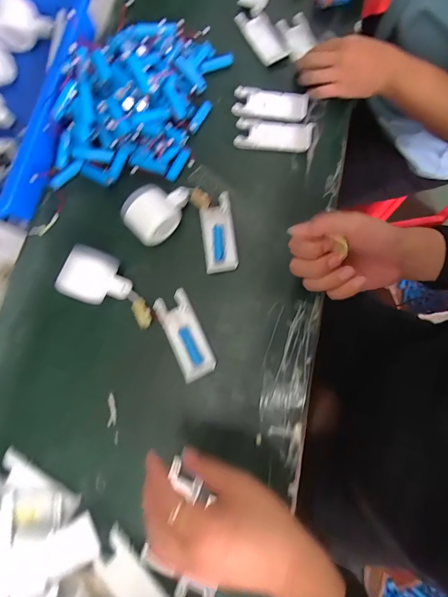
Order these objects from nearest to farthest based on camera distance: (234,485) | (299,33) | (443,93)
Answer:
(234,485) < (443,93) < (299,33)

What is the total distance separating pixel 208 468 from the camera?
0.352m

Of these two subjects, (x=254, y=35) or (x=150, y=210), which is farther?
(x=254, y=35)

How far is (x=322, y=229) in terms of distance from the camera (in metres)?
0.331

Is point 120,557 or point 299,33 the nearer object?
point 120,557

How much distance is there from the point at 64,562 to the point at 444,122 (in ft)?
2.248

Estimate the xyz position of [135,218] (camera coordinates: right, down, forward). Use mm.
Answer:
(-109, -105, 435)

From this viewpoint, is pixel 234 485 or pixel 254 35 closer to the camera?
pixel 234 485

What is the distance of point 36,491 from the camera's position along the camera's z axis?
1.437 ft

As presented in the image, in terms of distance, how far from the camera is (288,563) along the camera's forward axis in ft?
0.998

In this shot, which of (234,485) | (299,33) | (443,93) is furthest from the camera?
(299,33)

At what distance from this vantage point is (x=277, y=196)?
457mm

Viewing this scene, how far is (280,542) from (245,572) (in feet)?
0.113

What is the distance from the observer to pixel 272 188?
18.08 inches

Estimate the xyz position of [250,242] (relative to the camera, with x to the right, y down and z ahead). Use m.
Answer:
(0.038, -0.079, 0.455)

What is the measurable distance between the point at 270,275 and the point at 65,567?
38.6 cm

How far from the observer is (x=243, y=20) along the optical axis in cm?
49.7

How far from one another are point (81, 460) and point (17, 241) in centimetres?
28.3

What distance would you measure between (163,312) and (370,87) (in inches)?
16.11

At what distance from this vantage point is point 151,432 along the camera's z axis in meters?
0.458

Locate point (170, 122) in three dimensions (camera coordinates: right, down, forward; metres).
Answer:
(-0.073, -0.249, 0.465)

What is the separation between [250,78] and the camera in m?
0.513

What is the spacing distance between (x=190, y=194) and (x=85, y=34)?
341 mm
